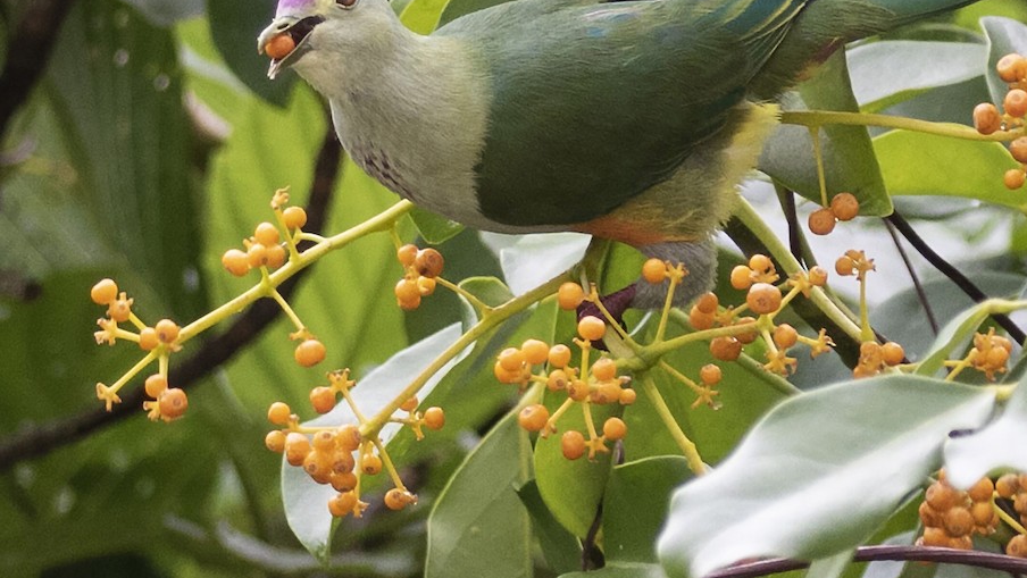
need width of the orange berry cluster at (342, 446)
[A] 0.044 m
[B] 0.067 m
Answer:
[A]
